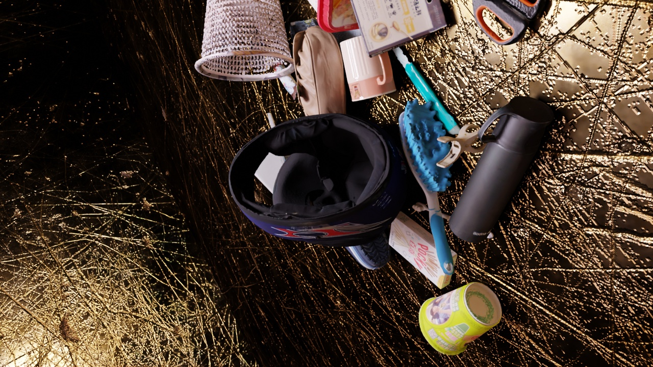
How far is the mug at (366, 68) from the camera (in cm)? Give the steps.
Edges: (360, 35), (374, 97)
Actual size across the view ≈ 11.2 cm
Apparent size = √((374 - 360)² + (97 - 35)²) = 64 px
Focal length ≈ 470 px
Depth = focal length · actual size / apparent size = 470 · 11.2 / 64 = 82.2 cm
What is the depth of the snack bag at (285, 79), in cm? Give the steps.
Edges: (275, 65), (297, 94)
Actual size across the view ≈ 8.7 cm
Apparent size = √((297 - 275)² + (94 - 65)²) = 36 px
Depth = focal length · actual size / apparent size = 470 · 8.7 / 36 = 113.6 cm
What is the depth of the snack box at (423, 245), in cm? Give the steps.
Edges: (391, 224), (451, 276)
Actual size across the view ≈ 16.1 cm
Apparent size = √((451 - 391)² + (276 - 224)²) = 79 px
Depth = focal length · actual size / apparent size = 470 · 16.1 / 79 = 95.8 cm
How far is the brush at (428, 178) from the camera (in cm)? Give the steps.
Edges: (404, 110), (453, 273)
Actual size across the view ≈ 29.5 cm
Apparent size = √((453 - 404)² + (273 - 110)²) = 170 px
Depth = focal length · actual size / apparent size = 470 · 29.5 / 170 = 81.6 cm
